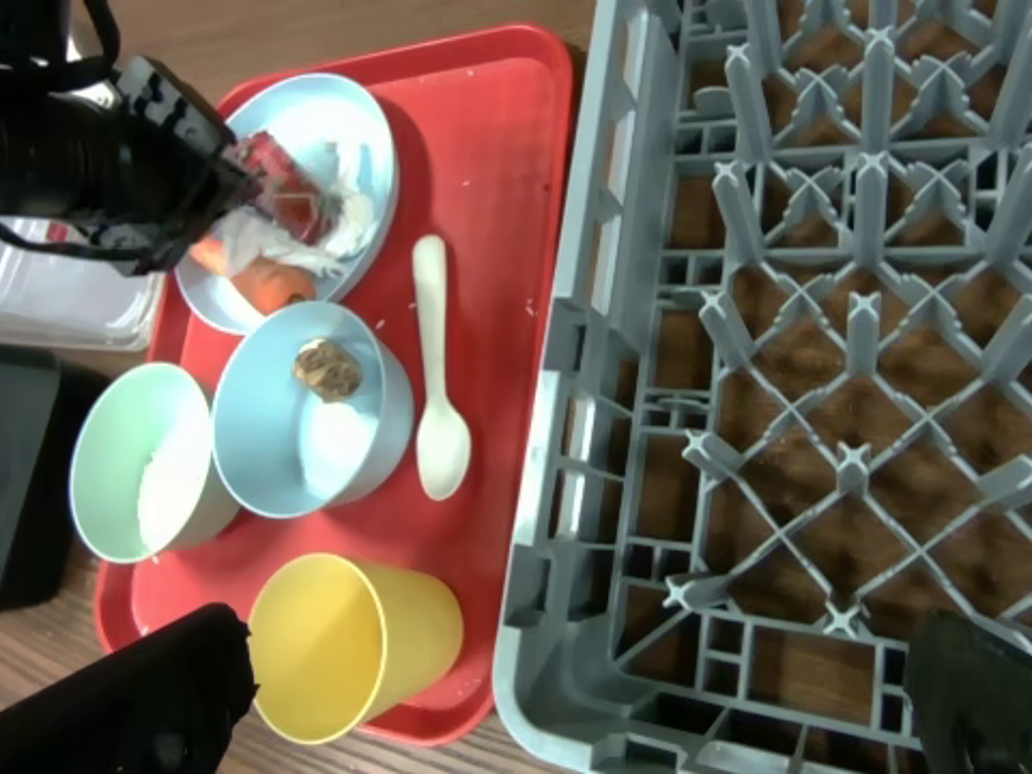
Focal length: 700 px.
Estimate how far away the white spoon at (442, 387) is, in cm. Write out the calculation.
Real span ~ 15.3 cm
Edges: (439, 237), (445, 497)
Span in pixels = sqrt((445 - 439)**2 + (497 - 237)**2) = 260 px
Distance from the camera = focal length * real span / span in pixels = 700 * 15.3 / 260 = 41.2 cm
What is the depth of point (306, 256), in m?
0.432
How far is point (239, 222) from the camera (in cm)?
40.6
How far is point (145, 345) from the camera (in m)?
0.499
